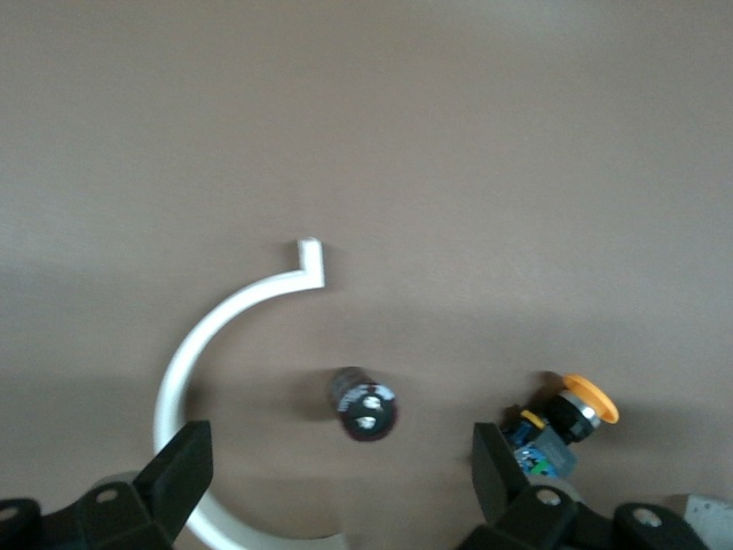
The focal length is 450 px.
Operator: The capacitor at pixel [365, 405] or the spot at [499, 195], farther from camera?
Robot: the spot at [499, 195]
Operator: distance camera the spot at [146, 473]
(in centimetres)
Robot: 11.7 centimetres
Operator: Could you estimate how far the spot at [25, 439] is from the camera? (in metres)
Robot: 0.224 metres
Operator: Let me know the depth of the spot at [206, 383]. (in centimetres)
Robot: 24.3 centimetres
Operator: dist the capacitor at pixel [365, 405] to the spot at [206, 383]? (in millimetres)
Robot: 92 millimetres
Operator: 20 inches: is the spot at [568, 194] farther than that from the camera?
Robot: no
